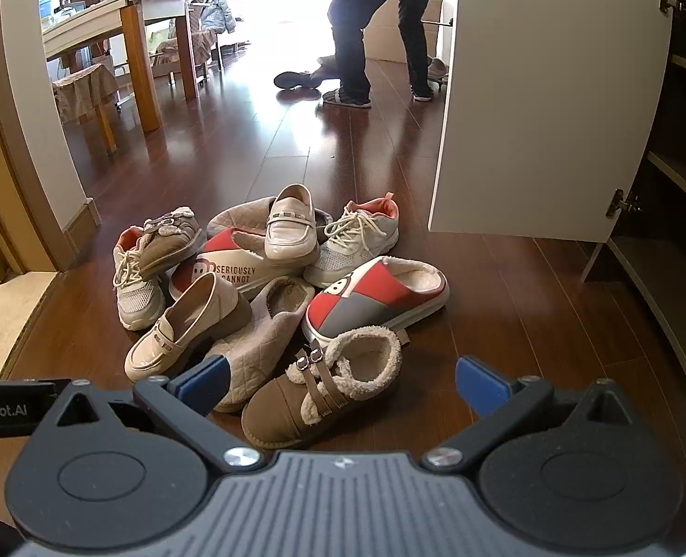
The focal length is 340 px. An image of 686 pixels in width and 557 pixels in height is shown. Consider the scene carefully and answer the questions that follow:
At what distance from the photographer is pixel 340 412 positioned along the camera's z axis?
41.3cm

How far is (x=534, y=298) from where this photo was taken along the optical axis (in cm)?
62.1

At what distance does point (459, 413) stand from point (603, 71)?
1.879ft

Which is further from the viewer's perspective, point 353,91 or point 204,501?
point 353,91

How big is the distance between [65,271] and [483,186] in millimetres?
945

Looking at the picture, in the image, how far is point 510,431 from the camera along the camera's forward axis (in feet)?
0.212

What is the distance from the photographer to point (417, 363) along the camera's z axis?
1.712ft

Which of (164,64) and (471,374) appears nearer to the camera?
(471,374)

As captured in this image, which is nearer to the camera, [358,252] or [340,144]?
[358,252]

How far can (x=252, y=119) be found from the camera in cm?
139.1

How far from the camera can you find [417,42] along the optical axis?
4.793ft

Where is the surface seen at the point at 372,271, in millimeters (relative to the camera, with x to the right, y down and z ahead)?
(45, -11, 527)

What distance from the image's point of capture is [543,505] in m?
0.040

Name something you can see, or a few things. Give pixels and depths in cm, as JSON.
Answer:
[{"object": "quilted slipper", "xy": [259, 345], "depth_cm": 45.4}, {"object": "fleece boot", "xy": [322, 387], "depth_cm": 40.0}, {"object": "sneaker", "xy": [135, 290], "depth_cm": 54.4}, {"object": "cabinet door", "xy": [538, 113], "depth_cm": 41.2}, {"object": "monkey slipper", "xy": [376, 296], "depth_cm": 50.8}, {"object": "loafer", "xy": [181, 329], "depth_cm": 50.2}]

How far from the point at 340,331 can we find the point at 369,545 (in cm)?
46.6

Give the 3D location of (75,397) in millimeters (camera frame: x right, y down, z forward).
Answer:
(-70, 31, 66)

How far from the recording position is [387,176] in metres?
0.967

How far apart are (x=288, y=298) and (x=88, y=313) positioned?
0.436 meters
